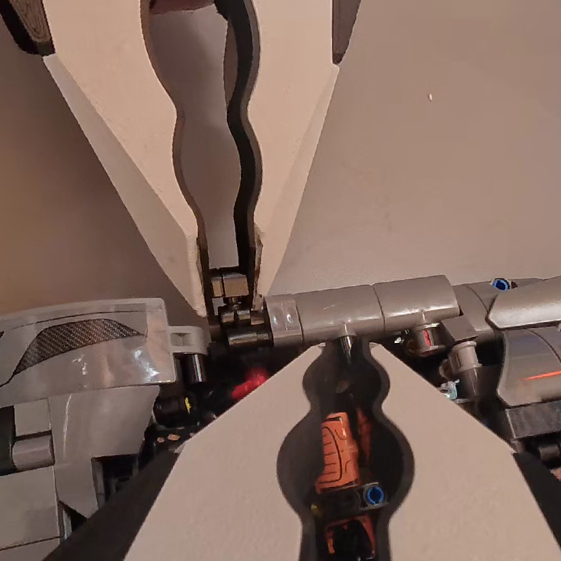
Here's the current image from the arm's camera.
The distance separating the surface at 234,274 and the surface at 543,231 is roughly 0.160 m.
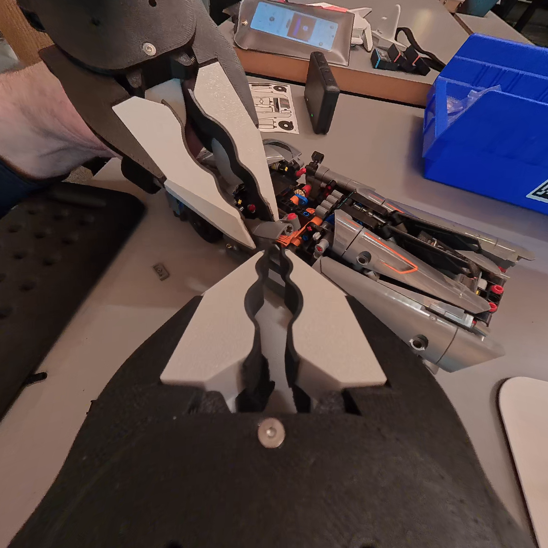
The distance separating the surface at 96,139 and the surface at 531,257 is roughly 0.302 m.
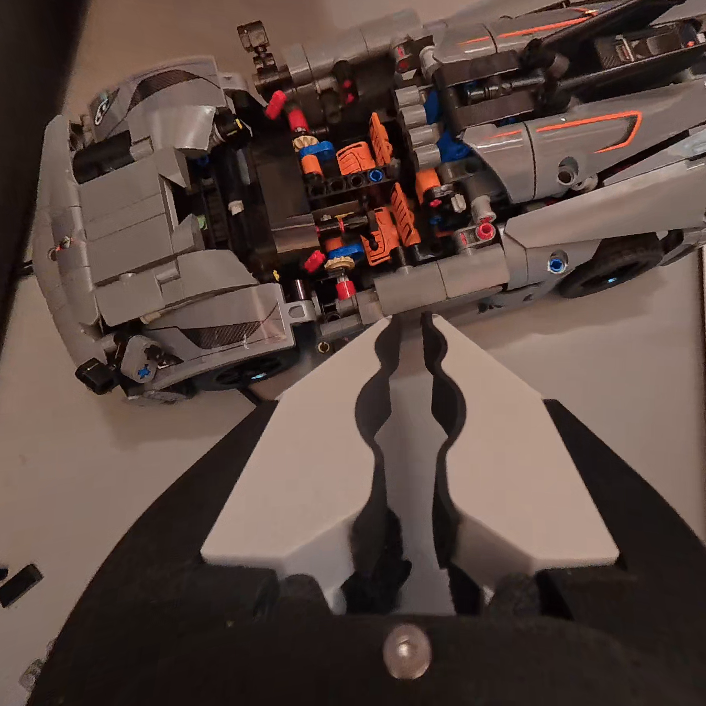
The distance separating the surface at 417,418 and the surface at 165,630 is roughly 0.144 m.
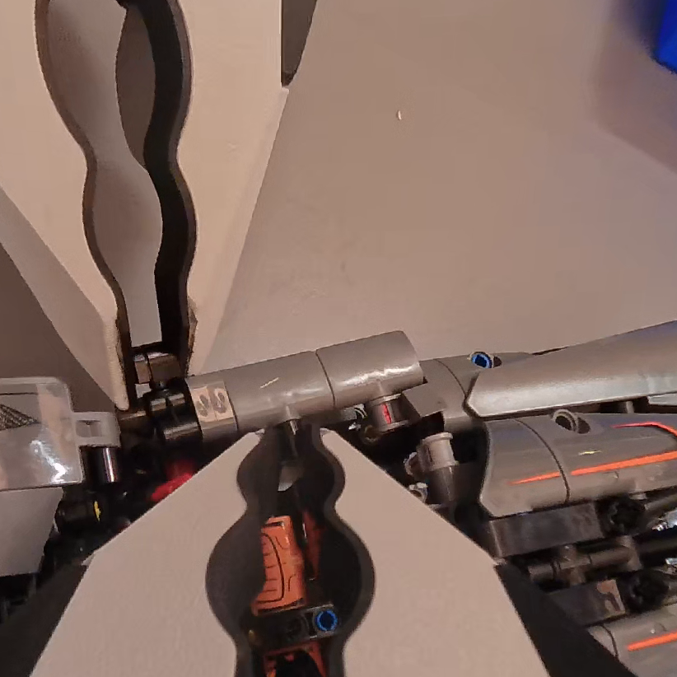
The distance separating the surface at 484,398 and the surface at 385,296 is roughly 0.081 m.
